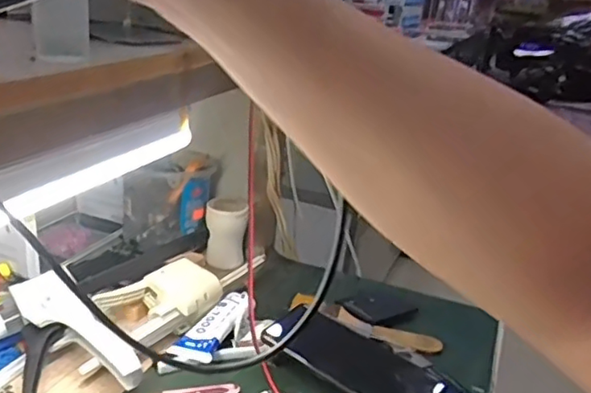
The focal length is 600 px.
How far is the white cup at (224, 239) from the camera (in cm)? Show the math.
Edges: (227, 197), (222, 270)
Physical size: about 9.6 cm
Apparent size = sqrt((227 - 222)^2 + (270 - 197)^2) = 73 px
Depth = focal length * physical size / apparent size = 600 * 9.6 / 73 = 78.9 cm
